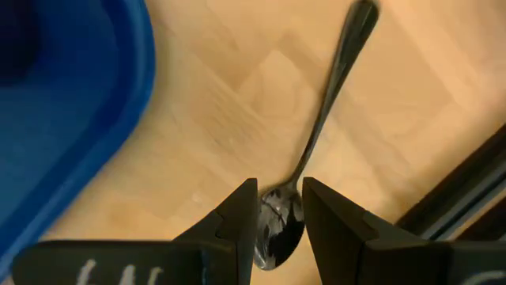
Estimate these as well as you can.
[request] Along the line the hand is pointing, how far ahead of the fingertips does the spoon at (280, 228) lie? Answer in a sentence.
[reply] The forward distance from the fingertips along the gripper's pointing direction to the spoon at (280, 228) is 0.05 m.
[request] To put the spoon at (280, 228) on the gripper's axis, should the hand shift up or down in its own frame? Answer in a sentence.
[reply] In the gripper's frame, pointing straight at the spoon at (280, 228) requires the gripper to move down.
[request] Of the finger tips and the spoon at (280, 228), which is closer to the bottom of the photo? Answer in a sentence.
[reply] The spoon at (280, 228) is closer to the bottom edge than the finger tips.
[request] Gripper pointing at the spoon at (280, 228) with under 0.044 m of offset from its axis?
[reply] no
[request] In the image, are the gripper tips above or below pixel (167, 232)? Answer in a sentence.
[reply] In the image, the gripper tips are above pixel (167, 232).
